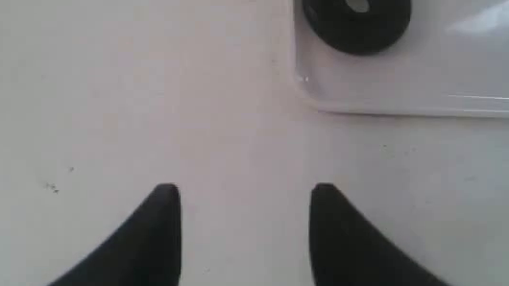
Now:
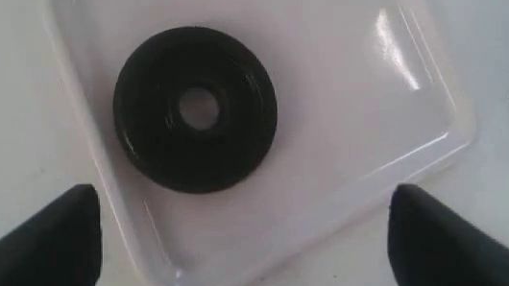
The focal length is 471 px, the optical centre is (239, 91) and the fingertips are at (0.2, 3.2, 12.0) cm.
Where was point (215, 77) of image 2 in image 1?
out of view
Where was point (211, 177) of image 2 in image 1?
[352, 42]
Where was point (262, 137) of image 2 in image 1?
[394, 33]
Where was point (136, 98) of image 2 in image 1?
out of view
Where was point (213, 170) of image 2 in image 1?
[354, 39]
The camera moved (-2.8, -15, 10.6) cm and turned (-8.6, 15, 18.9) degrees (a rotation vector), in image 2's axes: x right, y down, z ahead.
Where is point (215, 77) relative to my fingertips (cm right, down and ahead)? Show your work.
In image 1: out of view, so can't triangulate
Depth ≈ 29.4 cm
Right of the camera = (x − centre x) × depth / focal length = (215 − 239) × 29.4 / 471 = -1.5 cm
Down from the camera = (y − centre y) × depth / focal length = (77 − 91) × 29.4 / 471 = -0.9 cm
Offset = (right, down, depth) − fingertips = (-1.5, -0.9, 29.4) − (0.2, 3.2, 12.0) = (-1.7, -4.1, 17.4) cm
Is that point where the fingertips would close? no
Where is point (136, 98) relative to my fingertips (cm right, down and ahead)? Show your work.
In image 1: out of view, so can't triangulate
Depth ≈ 27.0 cm
Right of the camera = (x − centre x) × depth / focal length = (136 − 239) × 27.0 / 471 = -5.9 cm
Down from the camera = (y − centre y) × depth / focal length = (98 − 91) × 27.0 / 471 = 0.4 cm
Offset = (right, down, depth) − fingertips = (-5.9, 0.4, 27.0) − (0.2, 3.2, 12.0) = (-6.1, -2.8, 15.0) cm
Is that point where the fingertips would close? no
